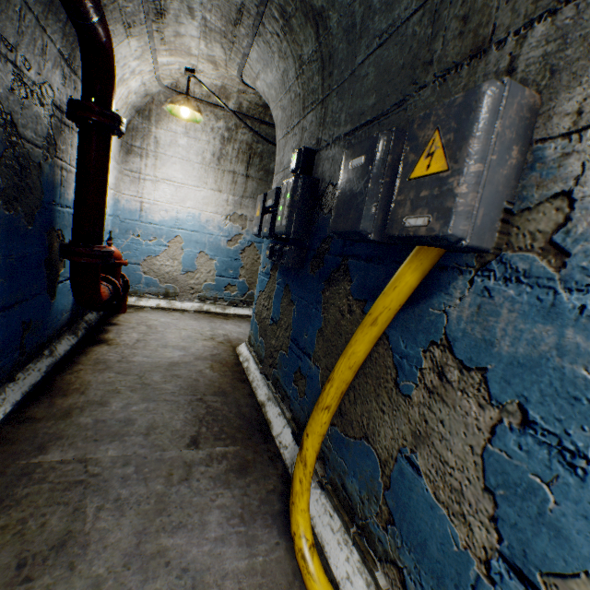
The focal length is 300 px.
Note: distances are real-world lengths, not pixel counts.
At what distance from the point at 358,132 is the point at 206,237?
3.59 meters

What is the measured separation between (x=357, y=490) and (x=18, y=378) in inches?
86.0

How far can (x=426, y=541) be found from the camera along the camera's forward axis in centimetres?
89

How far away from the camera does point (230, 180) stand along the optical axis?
15.2 ft

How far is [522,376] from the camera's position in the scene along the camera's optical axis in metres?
0.70

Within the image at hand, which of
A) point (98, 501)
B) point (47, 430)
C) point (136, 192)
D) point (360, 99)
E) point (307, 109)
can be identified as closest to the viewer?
point (98, 501)

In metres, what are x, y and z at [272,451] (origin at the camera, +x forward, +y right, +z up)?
(1.84, -0.14, -0.97)

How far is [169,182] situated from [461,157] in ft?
14.7

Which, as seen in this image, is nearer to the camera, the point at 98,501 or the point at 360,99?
the point at 98,501

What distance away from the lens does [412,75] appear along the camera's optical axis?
1193 mm

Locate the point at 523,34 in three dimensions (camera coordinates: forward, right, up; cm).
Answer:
(79, 61, 70)

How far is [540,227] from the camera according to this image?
0.70 meters

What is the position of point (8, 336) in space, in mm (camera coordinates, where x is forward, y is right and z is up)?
(1806, -1752, -251)

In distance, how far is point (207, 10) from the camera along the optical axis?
8.12 feet

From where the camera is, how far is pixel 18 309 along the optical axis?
6.19 ft

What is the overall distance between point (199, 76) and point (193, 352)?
3255 mm

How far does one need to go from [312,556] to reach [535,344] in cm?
109

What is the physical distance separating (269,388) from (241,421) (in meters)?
0.34

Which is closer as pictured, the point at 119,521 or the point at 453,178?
the point at 453,178

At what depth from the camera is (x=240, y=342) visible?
3713 millimetres

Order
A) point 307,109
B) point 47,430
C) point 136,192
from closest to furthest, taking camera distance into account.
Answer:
1. point 47,430
2. point 307,109
3. point 136,192

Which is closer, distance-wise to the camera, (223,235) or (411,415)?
(411,415)

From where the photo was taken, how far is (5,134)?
1.54m
